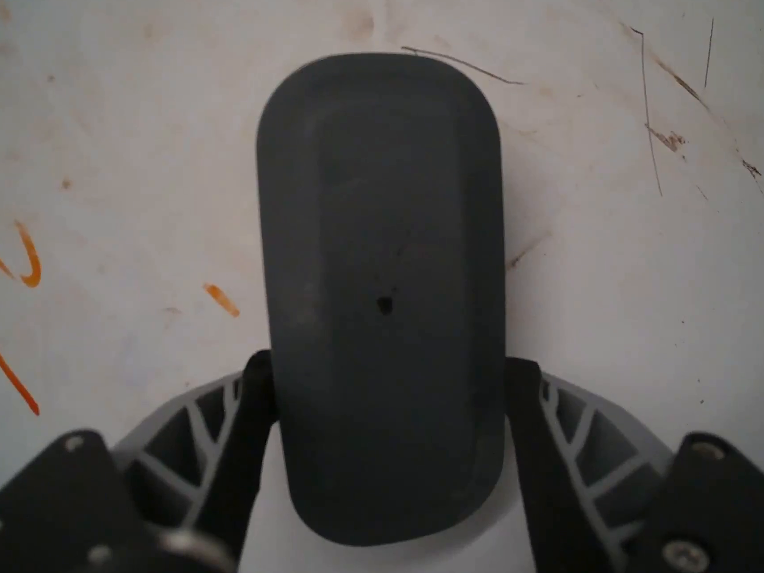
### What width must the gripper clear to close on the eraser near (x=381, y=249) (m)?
0.057 metres

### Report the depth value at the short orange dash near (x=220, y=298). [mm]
116 millimetres

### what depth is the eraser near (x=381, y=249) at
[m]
0.096 metres

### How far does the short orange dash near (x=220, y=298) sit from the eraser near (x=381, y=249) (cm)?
5.1 centimetres

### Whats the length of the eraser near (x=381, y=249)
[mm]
121 millimetres

